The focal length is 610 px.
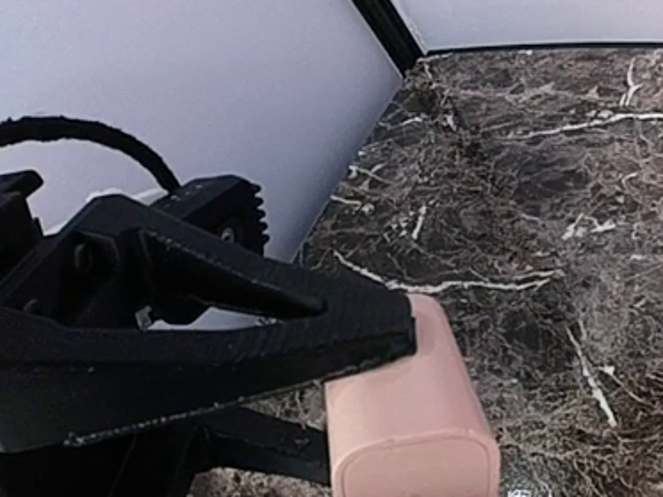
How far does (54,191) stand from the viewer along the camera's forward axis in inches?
20.00

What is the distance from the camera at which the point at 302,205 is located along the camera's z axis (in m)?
0.70

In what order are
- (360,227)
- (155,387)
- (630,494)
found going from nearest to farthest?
(155,387)
(630,494)
(360,227)

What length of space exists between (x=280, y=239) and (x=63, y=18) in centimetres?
33.7

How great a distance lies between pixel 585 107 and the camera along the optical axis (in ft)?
1.75

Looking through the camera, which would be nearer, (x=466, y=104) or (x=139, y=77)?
(x=139, y=77)

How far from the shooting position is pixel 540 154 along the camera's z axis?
53.0cm

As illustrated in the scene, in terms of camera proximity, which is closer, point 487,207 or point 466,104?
point 487,207

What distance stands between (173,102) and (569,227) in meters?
0.38

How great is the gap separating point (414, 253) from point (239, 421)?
1.318 ft

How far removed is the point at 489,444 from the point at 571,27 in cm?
62.8

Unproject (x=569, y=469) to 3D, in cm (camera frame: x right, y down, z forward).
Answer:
(15.2, 14.1, 35.4)

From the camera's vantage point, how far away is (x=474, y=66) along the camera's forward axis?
26.20 inches

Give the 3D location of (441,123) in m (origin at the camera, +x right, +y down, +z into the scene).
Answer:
(0.115, -0.134, 0.637)

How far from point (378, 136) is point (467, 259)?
0.756 ft

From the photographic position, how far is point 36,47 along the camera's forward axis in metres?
0.47

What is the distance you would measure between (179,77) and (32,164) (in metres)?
0.17

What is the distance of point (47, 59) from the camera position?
1.586 ft

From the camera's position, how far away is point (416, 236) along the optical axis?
0.56 metres

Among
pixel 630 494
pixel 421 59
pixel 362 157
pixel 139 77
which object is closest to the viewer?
pixel 630 494

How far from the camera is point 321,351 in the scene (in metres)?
0.10

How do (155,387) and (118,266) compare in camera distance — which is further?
(118,266)

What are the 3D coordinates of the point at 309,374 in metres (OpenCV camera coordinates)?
(-0.004, 0.021, 0.103)
